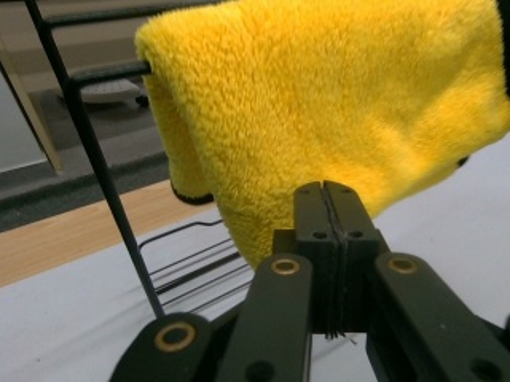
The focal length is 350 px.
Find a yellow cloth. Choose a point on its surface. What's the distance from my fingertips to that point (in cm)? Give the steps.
Where the fingertips would meet: at (315, 214), depth ≈ 11.4 cm
Yellow cloth: at (340, 91), depth ≈ 12.5 cm
Forward = object depth - fingertip depth = 12.5 - 11.4 = 1.1 cm
Right of the fingertips ≈ 1.0 cm
Down from the fingertips ≈ -4.4 cm
Total distance = √(forward² + right² + down²) = √(1.1² + 1.0² + (-4.4)²) = 4.6 cm
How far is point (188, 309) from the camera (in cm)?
33.2
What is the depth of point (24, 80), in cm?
110.2
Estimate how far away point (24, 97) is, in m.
1.119
